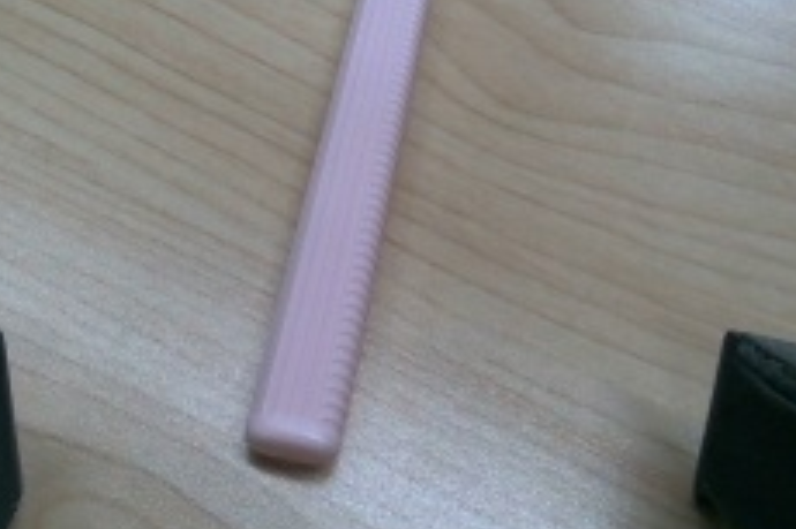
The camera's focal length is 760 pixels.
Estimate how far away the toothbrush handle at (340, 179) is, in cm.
11.5
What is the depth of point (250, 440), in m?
0.099
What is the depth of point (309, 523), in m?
0.098
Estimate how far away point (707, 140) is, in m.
0.127
